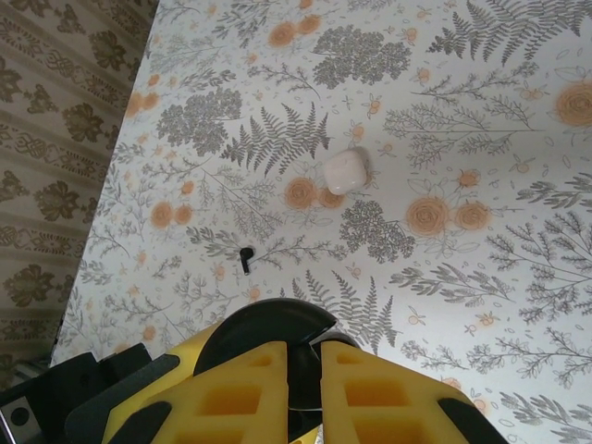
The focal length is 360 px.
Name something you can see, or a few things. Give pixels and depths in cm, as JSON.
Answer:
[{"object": "charging case", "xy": [345, 171], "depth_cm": 39.4}, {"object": "flowery table", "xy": [480, 305], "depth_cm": 33.0}]

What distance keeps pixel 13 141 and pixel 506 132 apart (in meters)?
0.656

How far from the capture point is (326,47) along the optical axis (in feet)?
1.533

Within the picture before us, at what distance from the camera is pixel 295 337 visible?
0.313 ft

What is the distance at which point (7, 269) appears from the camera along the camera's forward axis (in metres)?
0.545

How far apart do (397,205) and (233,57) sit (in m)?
0.336

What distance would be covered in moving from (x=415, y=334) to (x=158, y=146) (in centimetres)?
44.8

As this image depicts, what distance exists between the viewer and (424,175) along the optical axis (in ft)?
1.241

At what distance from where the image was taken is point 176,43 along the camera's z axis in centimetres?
59.5

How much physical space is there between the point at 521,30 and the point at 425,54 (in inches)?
3.72

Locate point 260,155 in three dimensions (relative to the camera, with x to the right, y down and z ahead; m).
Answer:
(-0.050, -0.085, 0.470)

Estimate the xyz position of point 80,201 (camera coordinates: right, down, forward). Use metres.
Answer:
(-0.385, -0.036, 0.633)

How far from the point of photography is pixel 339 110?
0.437 m

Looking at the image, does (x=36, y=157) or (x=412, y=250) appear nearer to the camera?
(x=412, y=250)

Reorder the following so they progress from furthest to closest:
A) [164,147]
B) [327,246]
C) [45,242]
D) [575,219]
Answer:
[45,242] → [164,147] → [327,246] → [575,219]

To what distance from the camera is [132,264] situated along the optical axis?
0.519 metres

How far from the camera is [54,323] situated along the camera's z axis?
615mm

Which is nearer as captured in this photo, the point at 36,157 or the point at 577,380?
the point at 577,380
